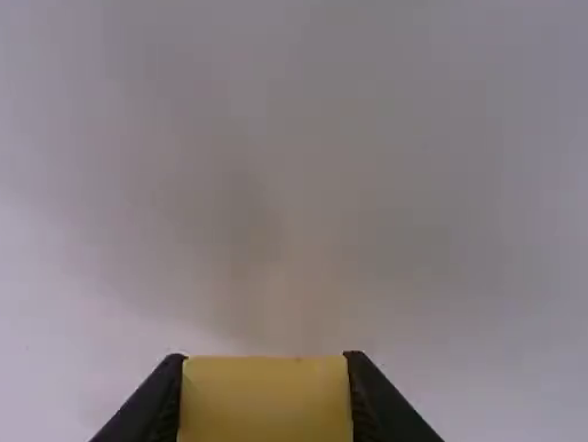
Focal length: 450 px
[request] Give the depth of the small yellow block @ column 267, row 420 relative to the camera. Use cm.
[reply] 8.1 centimeters
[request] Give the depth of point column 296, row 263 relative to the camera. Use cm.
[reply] 11.8 centimeters
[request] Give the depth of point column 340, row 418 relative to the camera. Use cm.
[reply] 8.2 centimeters
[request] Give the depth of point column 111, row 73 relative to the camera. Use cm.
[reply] 9.7 centimeters
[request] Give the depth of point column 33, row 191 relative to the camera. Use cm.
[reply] 11.8 centimeters
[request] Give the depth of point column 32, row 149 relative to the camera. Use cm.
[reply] 11.0 centimeters
